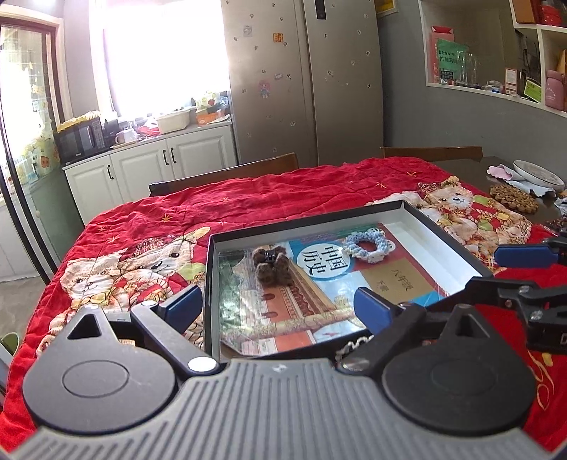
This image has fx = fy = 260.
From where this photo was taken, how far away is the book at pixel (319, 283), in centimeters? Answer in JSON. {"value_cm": 31.3}
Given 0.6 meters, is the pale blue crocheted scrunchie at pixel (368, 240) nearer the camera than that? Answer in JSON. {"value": true}
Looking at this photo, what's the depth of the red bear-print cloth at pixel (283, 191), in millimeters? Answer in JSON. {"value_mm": 570}
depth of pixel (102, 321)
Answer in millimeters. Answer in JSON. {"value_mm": 73}
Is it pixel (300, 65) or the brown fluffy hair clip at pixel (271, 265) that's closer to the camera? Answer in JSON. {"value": "brown fluffy hair clip at pixel (271, 265)"}
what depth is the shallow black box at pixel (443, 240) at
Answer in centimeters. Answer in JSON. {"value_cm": 31.8}
